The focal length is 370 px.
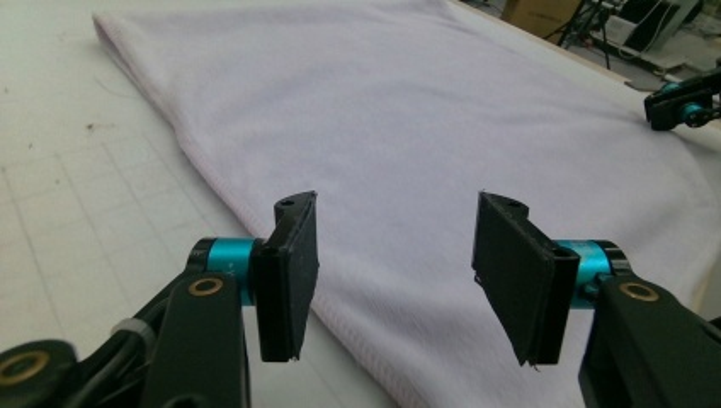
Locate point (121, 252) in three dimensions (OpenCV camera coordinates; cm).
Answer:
(-9.6, 1.9, 14.6)

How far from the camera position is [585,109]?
34.5cm

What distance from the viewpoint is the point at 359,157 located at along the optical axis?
0.731ft

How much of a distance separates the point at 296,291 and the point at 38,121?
0.200 metres

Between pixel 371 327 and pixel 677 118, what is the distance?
0.355m

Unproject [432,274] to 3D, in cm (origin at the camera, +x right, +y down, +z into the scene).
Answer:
(3.3, 3.2, 17.0)

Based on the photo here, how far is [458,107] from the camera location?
0.968ft

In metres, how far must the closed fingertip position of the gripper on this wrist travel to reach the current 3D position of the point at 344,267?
0.056

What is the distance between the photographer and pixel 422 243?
182 mm

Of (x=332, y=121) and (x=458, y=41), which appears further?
(x=458, y=41)

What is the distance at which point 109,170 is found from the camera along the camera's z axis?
175mm

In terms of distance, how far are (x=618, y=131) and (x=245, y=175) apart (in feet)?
1.051

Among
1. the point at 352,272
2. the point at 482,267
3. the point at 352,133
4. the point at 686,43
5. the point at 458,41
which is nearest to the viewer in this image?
the point at 482,267

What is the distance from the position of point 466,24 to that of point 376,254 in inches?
16.14

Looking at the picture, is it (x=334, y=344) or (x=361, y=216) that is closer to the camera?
(x=334, y=344)

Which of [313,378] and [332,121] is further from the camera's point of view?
[332,121]

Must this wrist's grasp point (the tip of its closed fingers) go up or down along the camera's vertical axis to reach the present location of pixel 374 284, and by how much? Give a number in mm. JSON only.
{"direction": "down", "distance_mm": 27}

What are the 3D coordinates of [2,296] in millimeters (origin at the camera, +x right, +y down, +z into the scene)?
(-123, 32, 126)

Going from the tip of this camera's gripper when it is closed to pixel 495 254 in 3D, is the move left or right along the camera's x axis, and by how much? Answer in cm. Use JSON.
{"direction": "right", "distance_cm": 2.4}

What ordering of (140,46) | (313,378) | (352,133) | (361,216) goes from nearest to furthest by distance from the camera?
(313,378), (361,216), (352,133), (140,46)

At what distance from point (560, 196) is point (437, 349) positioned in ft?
0.487

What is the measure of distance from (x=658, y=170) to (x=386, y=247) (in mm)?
250

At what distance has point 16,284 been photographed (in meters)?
0.130

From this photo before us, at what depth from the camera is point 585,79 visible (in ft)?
1.340

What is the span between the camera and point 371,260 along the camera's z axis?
0.553 feet

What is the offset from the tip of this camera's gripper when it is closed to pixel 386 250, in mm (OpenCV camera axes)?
(3, 15, 61)

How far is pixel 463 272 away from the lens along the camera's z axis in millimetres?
174
